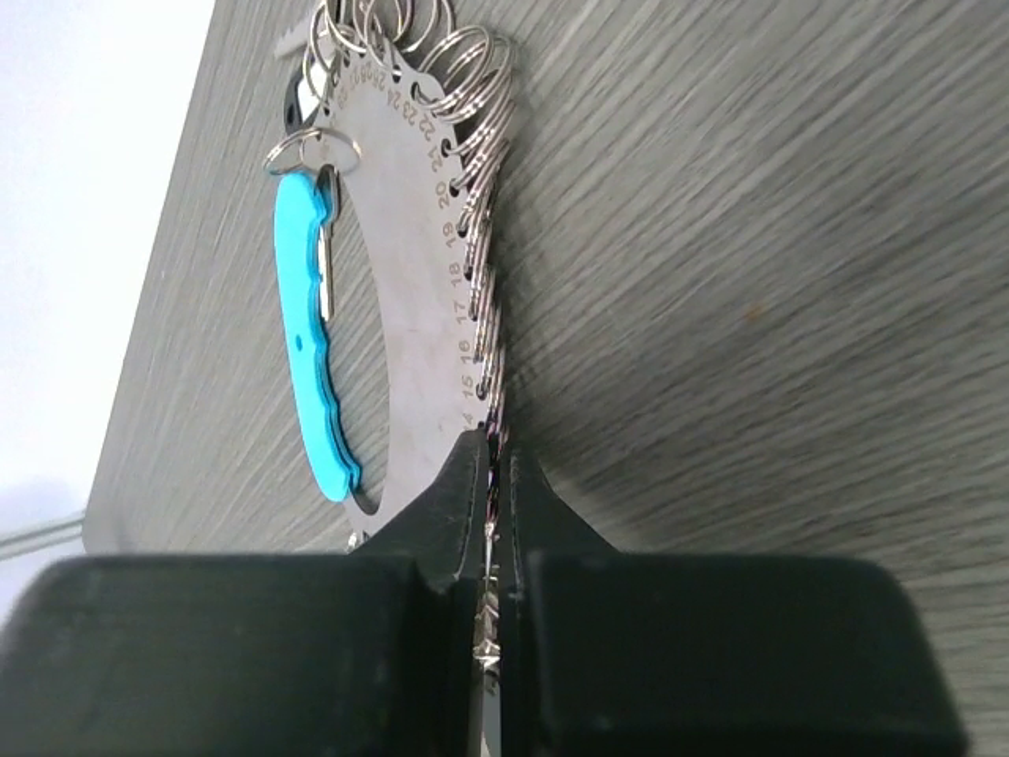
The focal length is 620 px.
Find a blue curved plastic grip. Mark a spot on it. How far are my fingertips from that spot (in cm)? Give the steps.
Where the fingertips would meet: at (495, 452), depth ≈ 14.9 cm
Blue curved plastic grip: at (300, 213), depth ≈ 20.0 cm
Forward = object depth - fingertip depth = 20.0 - 14.9 = 5.1 cm
Right of the fingertips ≈ -6.4 cm
Down from the fingertips ≈ -7.1 cm
Distance = sqrt(forward^2 + right^2 + down^2) = sqrt(5.1^2 + (-6.4)^2 + (-7.1)^2) = 10.8 cm
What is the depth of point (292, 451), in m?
0.255
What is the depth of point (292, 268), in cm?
21.2
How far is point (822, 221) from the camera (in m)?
0.095
